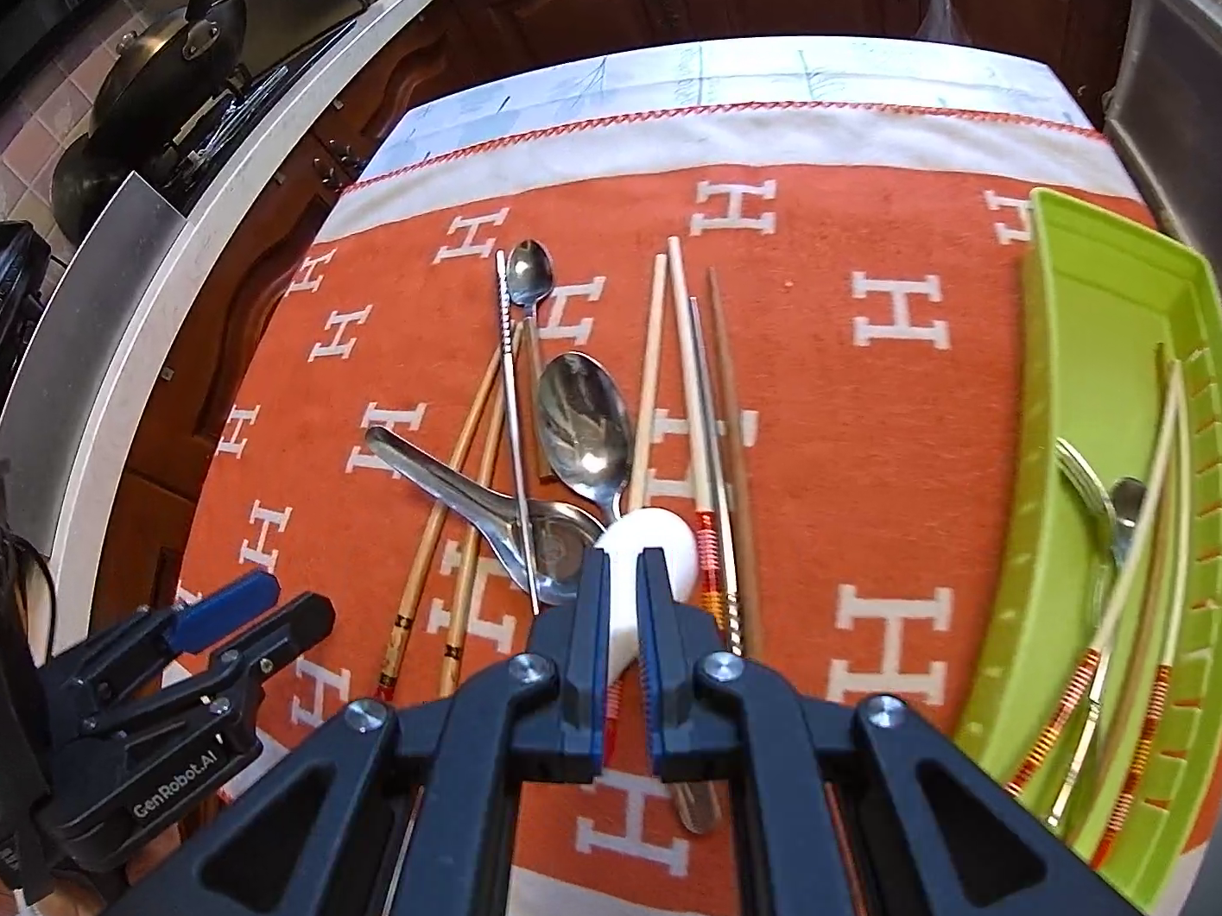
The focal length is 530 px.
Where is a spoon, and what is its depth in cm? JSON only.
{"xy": [581, 413], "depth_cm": 22.2}
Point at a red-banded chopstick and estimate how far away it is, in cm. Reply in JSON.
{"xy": [433, 530], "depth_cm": 23.6}
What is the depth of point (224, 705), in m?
0.101
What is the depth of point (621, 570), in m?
0.187
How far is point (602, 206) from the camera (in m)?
0.302
